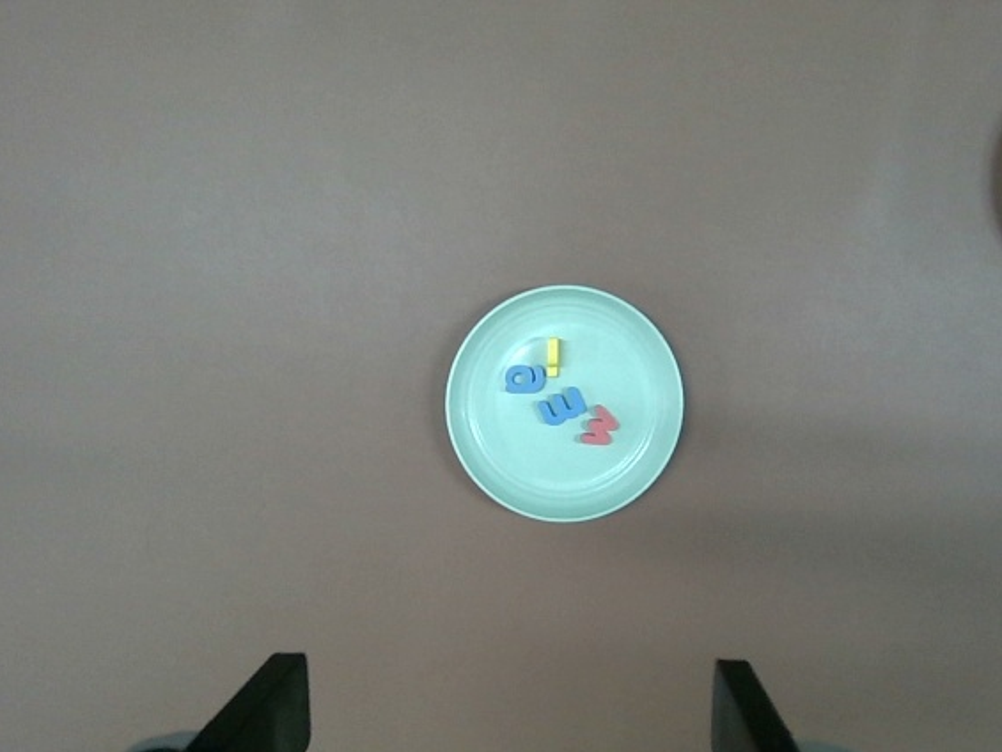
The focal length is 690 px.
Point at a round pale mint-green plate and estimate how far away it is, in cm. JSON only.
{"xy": [532, 465], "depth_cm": 60.4}
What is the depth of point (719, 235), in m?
0.587
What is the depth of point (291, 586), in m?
0.620
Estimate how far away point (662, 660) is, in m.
0.643
